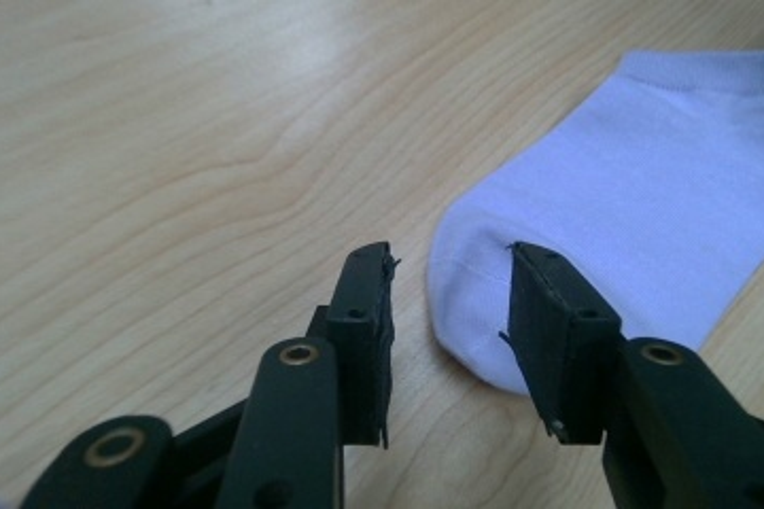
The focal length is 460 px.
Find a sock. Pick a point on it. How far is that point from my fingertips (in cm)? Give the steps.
Where the fingertips would meet: at (442, 285), depth ≈ 11.4 cm
Sock: at (699, 155), depth ≈ 16.7 cm
Forward = object depth - fingertip depth = 16.7 - 11.4 = 5.3 cm
Right of the fingertips ≈ 9.9 cm
Down from the fingertips ≈ -4.4 cm
Total distance = √(forward² + right² + down²) = √(5.3² + 9.9² + (-4.4)²) = 12.1 cm
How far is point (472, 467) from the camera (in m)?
0.117
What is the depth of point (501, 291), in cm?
12.7
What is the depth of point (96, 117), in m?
0.174
